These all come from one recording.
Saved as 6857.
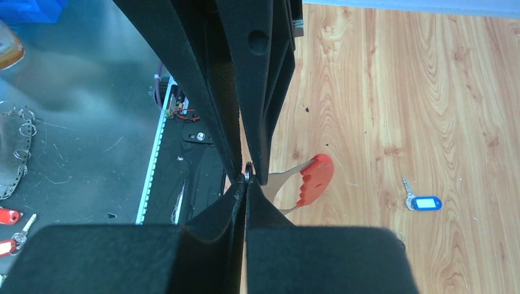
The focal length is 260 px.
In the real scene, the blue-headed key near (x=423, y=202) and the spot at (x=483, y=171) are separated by 13cm, point to point.
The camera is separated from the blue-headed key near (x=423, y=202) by 43cm.
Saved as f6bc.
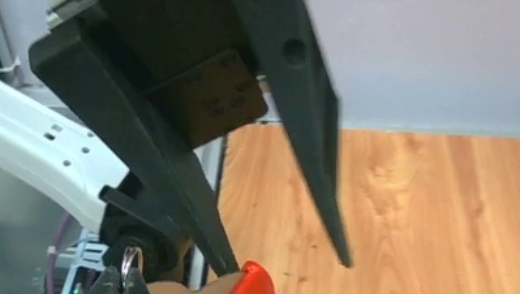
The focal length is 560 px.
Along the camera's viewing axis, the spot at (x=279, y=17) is 18cm out.
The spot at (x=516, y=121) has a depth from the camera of 74cm.
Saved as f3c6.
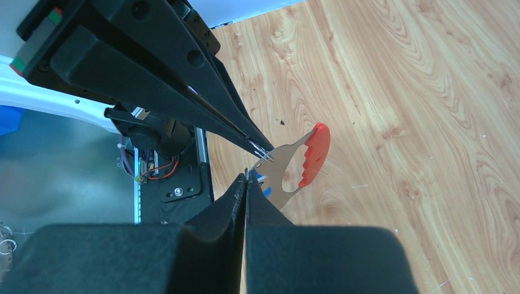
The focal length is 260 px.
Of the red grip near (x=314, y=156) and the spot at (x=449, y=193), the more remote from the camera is the spot at (x=449, y=193).
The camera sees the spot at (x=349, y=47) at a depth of 46cm.
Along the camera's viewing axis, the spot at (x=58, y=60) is 10cm out.
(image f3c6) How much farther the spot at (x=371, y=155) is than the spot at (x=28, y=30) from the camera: 28cm.
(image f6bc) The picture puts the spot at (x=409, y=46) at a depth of 69cm.
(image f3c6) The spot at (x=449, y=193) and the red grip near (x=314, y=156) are 24cm apart.
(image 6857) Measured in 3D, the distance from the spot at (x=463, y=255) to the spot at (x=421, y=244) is 6cm.
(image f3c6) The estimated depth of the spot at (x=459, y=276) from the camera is 31cm.
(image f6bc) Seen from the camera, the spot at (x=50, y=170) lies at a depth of 40cm.
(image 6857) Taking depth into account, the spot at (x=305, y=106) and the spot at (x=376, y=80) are 15cm apart.
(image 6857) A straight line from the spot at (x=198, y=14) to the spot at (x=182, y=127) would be 38cm long.
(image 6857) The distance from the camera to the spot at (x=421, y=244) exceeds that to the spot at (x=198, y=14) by 31cm.
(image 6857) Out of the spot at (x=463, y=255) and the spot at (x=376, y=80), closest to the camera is the spot at (x=463, y=255).
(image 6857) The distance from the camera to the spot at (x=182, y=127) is 47cm.
